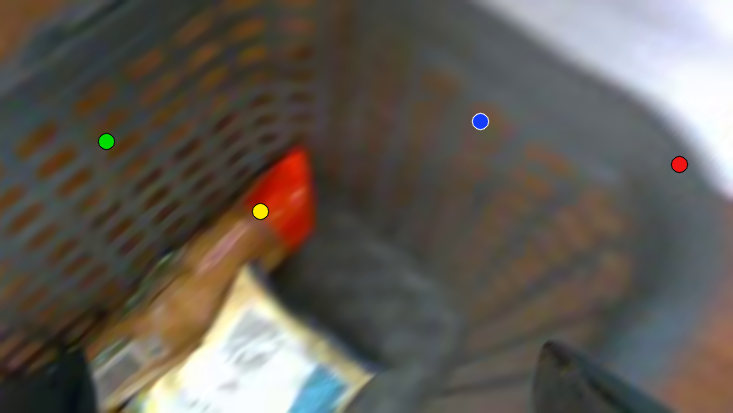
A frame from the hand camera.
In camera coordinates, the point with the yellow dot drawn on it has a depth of 433 mm.
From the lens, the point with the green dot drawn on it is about 316 mm away.
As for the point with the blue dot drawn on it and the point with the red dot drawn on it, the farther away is the point with the blue dot drawn on it.
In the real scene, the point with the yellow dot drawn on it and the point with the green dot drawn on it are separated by 145 mm, point to point.
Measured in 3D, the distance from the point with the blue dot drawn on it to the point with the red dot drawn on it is 103 mm.
